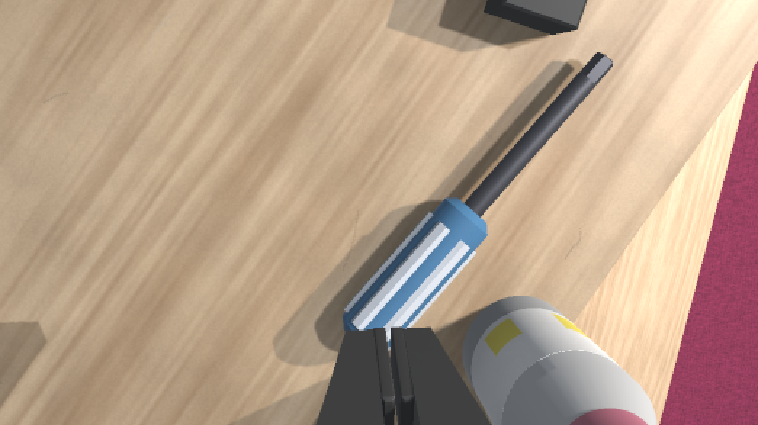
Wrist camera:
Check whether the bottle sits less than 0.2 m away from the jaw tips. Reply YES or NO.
YES
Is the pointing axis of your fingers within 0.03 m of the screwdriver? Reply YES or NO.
NO
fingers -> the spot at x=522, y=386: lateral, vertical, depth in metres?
0.045 m right / 0.072 m down / 0.061 m forward
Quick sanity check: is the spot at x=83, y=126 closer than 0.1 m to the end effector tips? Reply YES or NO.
NO
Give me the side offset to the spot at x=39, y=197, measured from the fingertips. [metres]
0.108 m left
